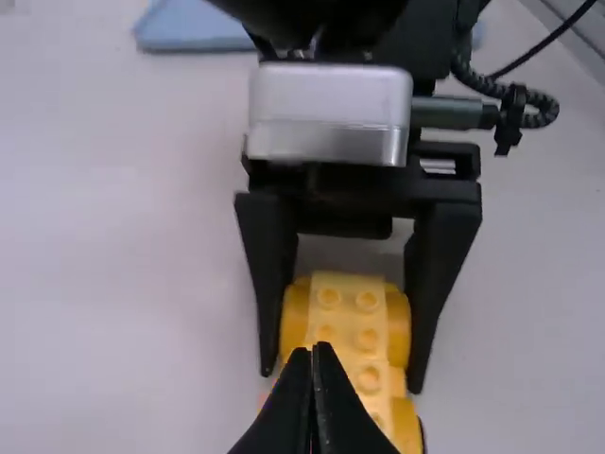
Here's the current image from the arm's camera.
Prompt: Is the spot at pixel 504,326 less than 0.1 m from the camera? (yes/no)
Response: No

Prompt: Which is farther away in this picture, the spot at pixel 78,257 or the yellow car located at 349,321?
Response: My answer is the spot at pixel 78,257.

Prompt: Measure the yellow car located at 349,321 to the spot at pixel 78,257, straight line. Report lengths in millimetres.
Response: I'd say 167 mm.

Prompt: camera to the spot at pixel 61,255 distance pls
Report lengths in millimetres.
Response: I'd say 216 mm.

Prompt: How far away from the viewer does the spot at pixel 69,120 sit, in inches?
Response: Its depth is about 12 in.

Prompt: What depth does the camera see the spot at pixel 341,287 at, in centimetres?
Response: About 16 cm.

